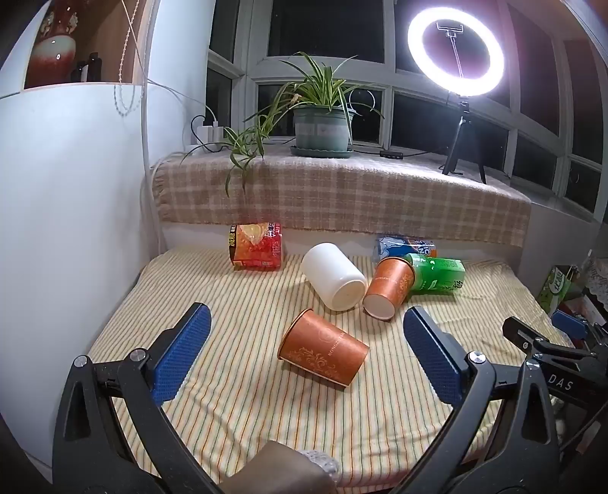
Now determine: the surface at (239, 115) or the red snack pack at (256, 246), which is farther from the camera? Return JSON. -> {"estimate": "surface at (239, 115)"}
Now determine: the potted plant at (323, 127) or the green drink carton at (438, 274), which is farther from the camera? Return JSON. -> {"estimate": "potted plant"}
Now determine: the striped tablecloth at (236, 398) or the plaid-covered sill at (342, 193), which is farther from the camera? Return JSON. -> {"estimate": "plaid-covered sill"}
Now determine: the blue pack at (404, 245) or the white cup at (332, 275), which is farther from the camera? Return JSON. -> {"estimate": "blue pack"}
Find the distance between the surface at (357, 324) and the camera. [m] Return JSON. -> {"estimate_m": 0.325}
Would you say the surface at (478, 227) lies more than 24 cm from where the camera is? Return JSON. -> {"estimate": true}
